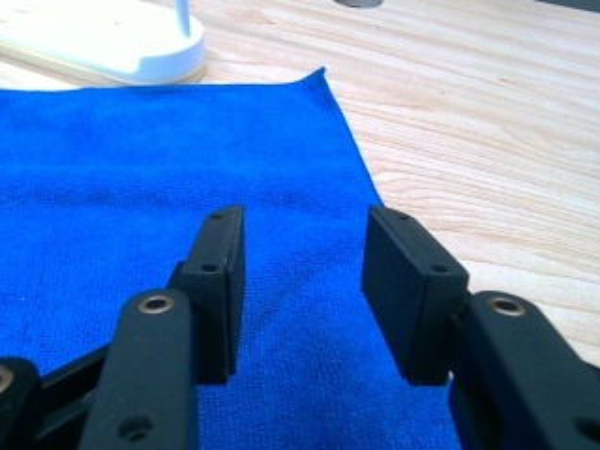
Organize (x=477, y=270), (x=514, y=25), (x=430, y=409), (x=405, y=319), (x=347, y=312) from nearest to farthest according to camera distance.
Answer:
(x=405, y=319) → (x=430, y=409) → (x=347, y=312) → (x=477, y=270) → (x=514, y=25)

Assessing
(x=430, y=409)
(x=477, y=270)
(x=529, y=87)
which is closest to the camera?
(x=430, y=409)

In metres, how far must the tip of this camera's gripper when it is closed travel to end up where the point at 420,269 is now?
0.041

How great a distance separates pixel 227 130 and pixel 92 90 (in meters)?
0.087

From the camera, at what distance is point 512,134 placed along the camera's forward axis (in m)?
0.252

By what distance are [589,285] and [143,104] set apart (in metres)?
0.240

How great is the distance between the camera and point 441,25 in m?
0.345

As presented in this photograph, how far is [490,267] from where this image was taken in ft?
0.607

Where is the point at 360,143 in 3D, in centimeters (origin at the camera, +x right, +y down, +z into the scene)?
(3.4, -4.6, 23.0)

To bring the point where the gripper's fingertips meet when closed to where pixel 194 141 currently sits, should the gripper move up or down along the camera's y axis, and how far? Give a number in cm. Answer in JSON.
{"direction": "up", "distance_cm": 5.1}

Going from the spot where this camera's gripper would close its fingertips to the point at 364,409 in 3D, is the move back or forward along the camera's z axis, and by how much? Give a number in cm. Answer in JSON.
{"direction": "forward", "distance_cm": 2.5}

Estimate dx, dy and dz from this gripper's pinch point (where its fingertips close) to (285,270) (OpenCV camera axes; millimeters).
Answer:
(-7, 13, 57)

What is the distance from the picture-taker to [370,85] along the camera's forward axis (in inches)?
10.68

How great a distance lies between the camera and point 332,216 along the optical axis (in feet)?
0.630

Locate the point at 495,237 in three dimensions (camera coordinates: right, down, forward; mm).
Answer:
(91, 6, 197)

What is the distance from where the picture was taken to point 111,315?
148 mm

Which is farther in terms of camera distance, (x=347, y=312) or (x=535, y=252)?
(x=535, y=252)

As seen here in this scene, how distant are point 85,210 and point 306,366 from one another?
0.383 ft

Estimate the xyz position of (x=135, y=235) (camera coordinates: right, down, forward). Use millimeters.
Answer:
(-71, 4, 170)

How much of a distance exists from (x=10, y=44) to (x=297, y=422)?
28.0 centimetres

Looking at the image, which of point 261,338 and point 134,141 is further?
point 134,141

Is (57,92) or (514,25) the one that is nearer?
(57,92)

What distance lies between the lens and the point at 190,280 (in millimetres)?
77

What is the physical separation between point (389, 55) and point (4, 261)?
0.273 metres

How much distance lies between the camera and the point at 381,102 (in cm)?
25.9

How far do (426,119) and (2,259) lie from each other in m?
0.233

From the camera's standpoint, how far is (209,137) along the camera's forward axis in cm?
21.7
